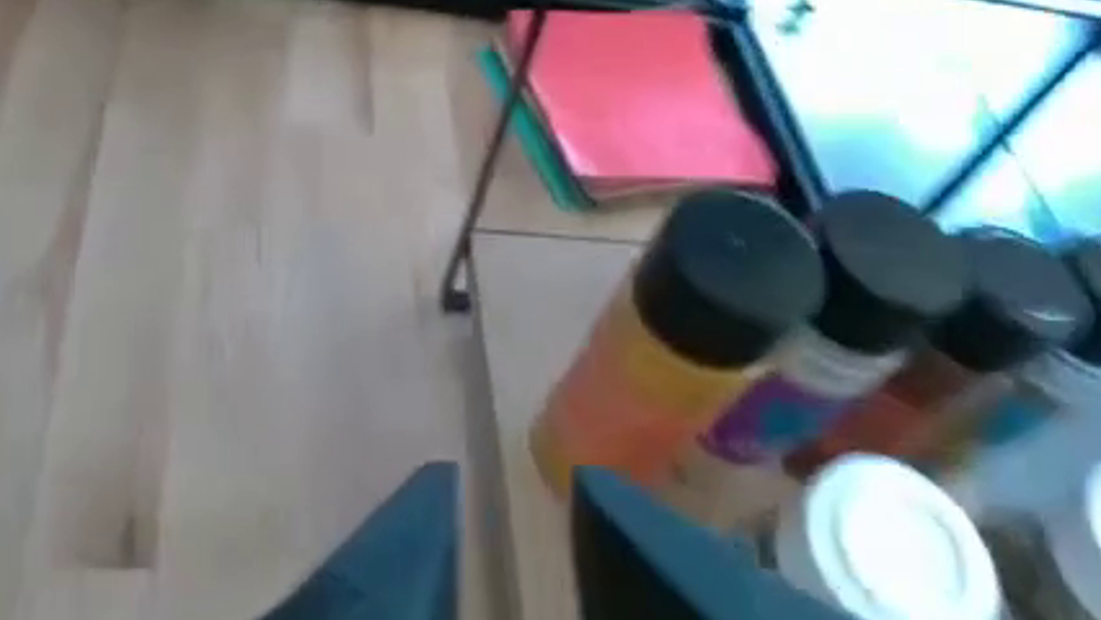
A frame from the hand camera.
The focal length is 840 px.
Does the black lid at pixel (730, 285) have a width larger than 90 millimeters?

No.

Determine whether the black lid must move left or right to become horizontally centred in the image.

left

